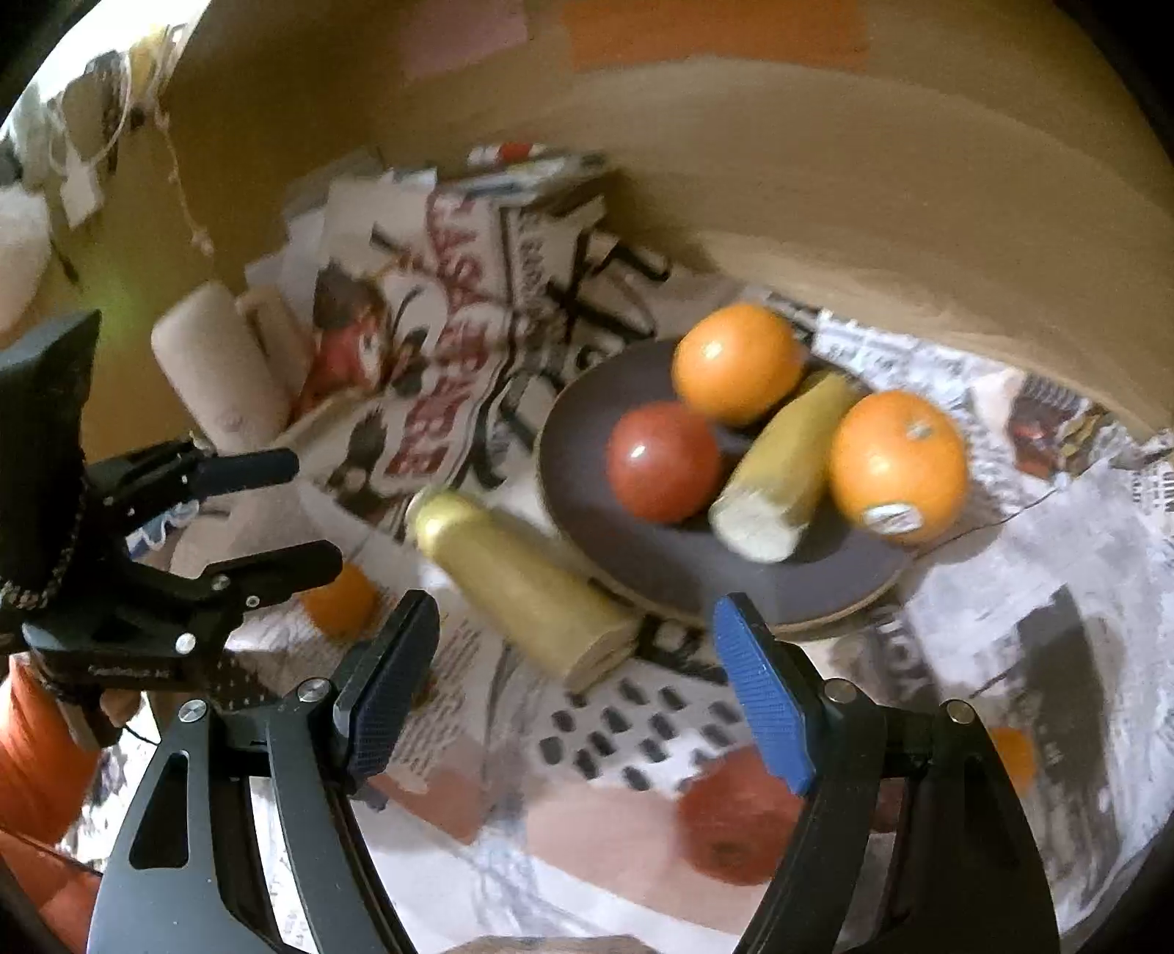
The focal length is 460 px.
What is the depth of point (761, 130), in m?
0.21
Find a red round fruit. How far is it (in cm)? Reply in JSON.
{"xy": [734, 830], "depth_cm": 8.7}
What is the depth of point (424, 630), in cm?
10.2
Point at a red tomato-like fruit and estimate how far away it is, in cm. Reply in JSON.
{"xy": [665, 463], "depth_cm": 17.1}
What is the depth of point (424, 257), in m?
0.27
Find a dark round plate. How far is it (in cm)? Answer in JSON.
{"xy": [588, 412], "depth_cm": 24.4}
